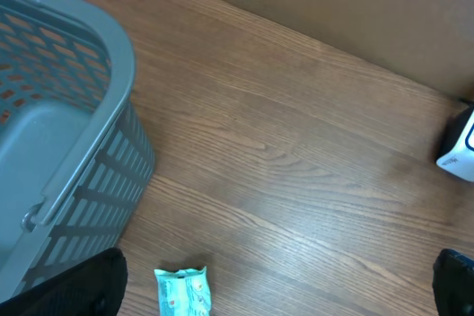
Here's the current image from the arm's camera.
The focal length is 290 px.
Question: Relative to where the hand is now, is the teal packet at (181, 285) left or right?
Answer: From what I can see, left.

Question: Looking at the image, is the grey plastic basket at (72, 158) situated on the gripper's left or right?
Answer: Hmm, left.

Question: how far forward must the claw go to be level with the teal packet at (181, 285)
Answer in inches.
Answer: Something like 8.7 inches.

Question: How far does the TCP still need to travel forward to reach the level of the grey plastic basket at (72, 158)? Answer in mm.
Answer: About 122 millimeters.

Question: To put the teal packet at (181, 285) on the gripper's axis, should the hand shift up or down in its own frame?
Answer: You'd move down.

